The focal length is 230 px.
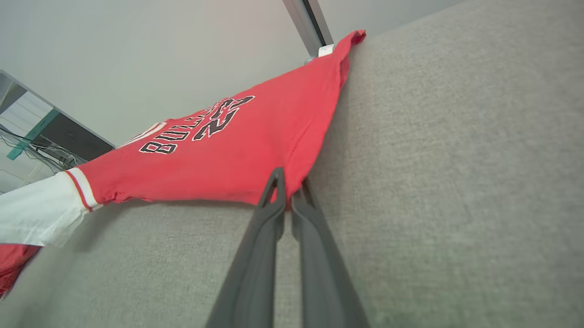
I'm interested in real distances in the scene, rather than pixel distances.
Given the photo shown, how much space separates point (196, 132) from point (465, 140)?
0.236 metres

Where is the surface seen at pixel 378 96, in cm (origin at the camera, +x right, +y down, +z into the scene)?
(6.8, -5.0, 17.1)

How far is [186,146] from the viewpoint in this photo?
0.758ft

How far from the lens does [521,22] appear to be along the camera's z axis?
154mm

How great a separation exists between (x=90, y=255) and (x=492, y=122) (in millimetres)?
358

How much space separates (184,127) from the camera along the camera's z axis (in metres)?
0.270

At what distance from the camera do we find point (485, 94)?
0.426 feet

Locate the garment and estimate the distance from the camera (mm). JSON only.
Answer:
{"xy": [237, 150], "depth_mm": 186}

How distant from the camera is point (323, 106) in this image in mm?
156

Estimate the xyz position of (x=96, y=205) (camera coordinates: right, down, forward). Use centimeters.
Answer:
(-21.5, 4.9, 24.2)

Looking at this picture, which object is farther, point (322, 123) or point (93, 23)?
point (93, 23)

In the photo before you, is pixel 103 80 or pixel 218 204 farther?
pixel 103 80

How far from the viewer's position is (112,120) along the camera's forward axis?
83.8 cm

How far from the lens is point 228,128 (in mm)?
217

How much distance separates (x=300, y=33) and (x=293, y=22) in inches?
1.16

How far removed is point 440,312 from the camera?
83mm

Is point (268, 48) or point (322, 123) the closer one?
point (322, 123)

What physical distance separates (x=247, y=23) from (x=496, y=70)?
1.638ft
